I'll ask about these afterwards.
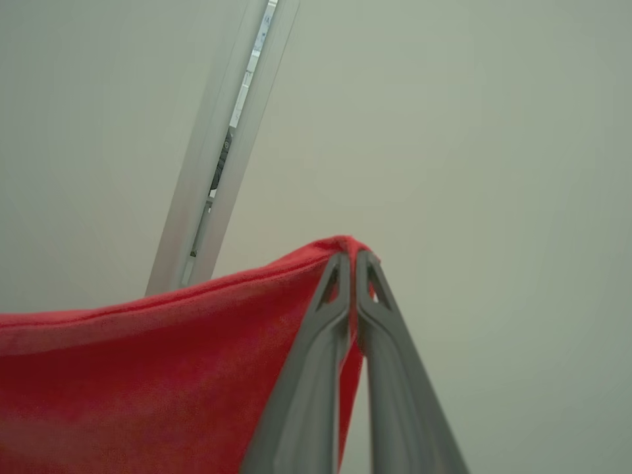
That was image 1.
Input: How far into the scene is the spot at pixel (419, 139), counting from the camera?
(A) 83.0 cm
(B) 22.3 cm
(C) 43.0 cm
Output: C
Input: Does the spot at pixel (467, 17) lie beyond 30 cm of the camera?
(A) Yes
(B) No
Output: A
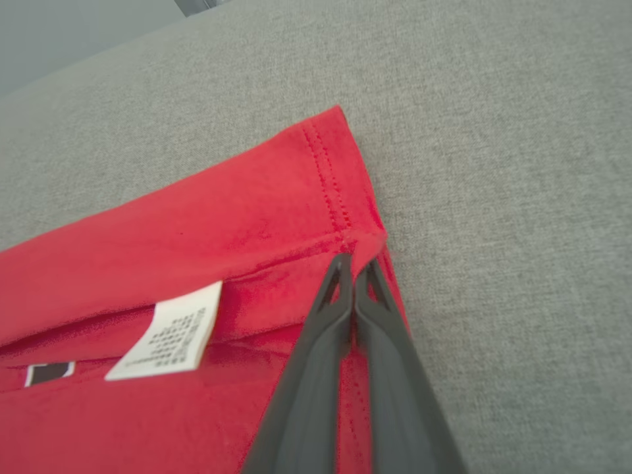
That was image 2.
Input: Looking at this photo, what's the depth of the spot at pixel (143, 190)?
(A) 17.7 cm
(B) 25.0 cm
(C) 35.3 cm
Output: A
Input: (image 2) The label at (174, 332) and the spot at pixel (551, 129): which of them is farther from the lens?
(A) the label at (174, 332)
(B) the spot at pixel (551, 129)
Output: B
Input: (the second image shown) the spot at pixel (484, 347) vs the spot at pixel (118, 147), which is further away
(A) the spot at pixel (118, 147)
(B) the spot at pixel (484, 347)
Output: A
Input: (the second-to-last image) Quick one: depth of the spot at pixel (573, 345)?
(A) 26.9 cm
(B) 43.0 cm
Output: B
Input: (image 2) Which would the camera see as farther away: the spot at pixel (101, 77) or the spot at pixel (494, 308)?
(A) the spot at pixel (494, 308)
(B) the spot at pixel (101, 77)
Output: B
